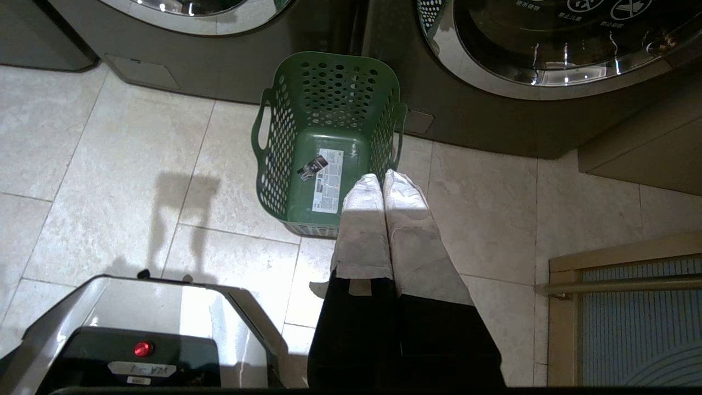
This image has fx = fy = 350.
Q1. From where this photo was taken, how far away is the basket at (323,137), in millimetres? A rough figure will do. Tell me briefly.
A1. Maybe 1073 mm.

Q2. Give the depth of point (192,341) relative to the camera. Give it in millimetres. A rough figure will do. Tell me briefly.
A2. 660 mm.

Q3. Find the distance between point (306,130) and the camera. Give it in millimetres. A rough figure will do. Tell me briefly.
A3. Maybe 1064 mm.

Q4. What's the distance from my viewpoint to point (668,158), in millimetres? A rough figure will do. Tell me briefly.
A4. Close to 928 mm.

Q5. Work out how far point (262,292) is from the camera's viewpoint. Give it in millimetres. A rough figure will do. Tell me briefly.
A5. Close to 940 mm.

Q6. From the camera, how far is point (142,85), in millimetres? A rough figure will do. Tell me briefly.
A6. Its depth is about 1055 mm.

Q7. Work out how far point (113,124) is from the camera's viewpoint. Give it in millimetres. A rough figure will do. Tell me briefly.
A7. Its depth is about 1037 mm.

